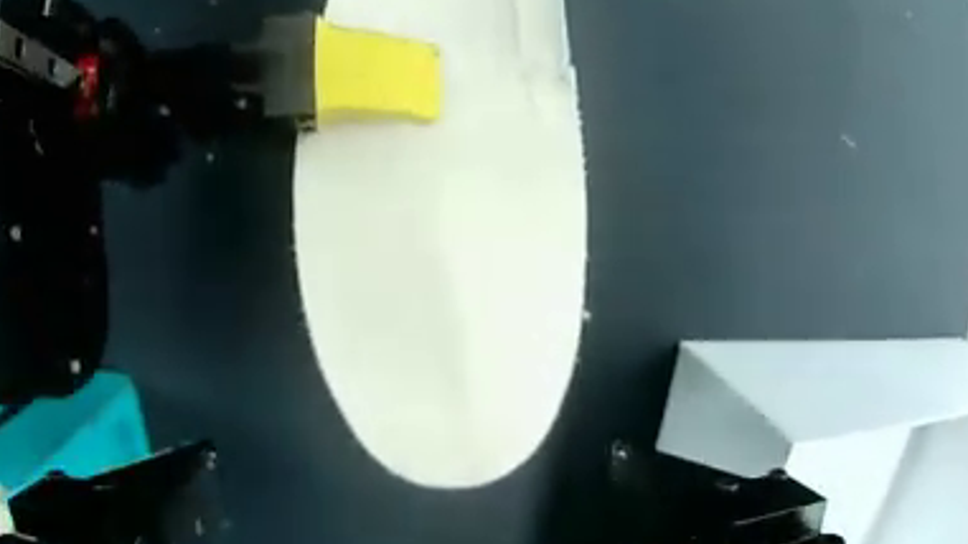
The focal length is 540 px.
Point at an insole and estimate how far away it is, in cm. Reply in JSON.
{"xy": [450, 128], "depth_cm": 14.8}
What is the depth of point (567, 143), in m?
0.149
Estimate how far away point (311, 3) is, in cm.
29.4
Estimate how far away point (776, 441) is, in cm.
21.4
